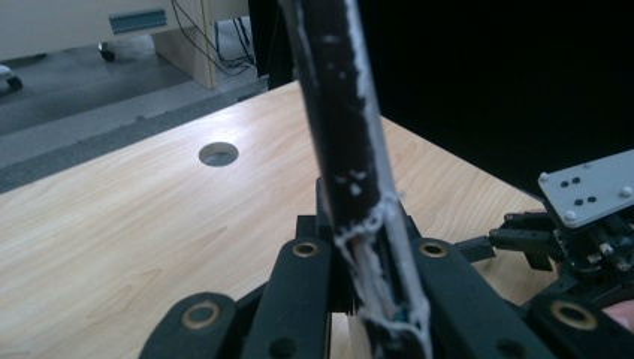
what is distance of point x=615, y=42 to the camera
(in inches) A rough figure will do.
28 inches.
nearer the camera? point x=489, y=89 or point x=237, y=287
Point x=237, y=287.
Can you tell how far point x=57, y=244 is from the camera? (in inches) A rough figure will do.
12 inches.
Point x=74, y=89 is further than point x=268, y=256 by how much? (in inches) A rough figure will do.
50 inches.
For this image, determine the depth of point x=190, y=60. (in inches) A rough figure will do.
67 inches.
